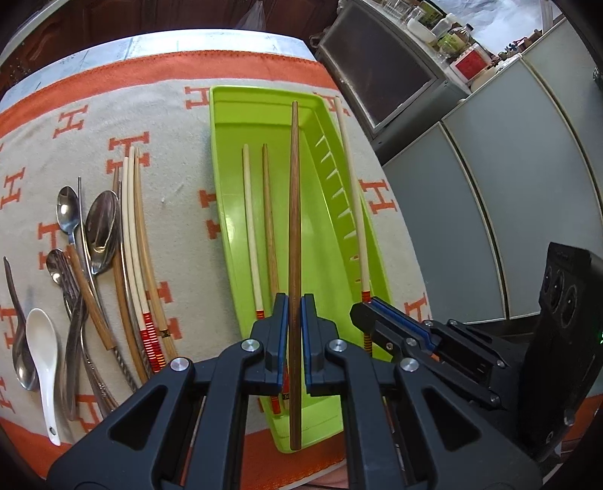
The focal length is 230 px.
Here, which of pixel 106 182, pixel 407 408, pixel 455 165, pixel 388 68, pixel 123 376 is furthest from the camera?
pixel 388 68

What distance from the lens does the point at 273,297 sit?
178 mm

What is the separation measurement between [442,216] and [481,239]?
0.13m

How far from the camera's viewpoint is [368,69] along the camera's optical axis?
619 millimetres

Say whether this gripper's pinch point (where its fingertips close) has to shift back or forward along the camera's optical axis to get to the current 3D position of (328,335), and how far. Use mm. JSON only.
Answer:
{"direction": "back", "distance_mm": 43}

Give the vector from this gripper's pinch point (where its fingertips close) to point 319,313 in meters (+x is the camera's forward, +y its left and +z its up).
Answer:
(0.062, -0.021, -0.031)

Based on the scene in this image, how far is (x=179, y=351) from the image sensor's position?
0.14m

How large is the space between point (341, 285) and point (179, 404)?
176mm

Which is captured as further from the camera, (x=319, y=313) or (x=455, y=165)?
(x=455, y=165)

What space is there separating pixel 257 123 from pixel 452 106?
62.9 cm

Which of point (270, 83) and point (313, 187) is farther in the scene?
point (270, 83)

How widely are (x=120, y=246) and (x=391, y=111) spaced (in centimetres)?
74.5

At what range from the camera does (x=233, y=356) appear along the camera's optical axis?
7.3 cm

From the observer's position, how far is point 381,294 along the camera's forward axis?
0.577 feet

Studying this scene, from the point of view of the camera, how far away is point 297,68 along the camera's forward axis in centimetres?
29.5

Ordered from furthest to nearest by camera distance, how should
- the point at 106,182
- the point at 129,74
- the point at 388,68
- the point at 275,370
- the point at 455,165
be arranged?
1. the point at 388,68
2. the point at 455,165
3. the point at 129,74
4. the point at 106,182
5. the point at 275,370

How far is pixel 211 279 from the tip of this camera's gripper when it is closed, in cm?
7.7

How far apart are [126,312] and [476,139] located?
704 mm

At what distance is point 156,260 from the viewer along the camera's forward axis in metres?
0.16

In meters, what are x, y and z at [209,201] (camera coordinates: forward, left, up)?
(0.188, 0.073, 0.031)

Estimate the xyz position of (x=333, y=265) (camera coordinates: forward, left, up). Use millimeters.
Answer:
(211, -35, -27)

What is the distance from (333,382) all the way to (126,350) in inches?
6.27

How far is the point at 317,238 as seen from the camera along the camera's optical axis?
0.701 feet

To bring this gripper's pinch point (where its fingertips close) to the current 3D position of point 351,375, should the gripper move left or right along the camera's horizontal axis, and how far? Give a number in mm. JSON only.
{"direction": "right", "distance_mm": 18}

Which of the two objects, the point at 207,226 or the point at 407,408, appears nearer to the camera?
the point at 407,408

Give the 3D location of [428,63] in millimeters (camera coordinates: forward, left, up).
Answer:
(423, -365, 476)

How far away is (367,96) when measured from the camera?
661mm
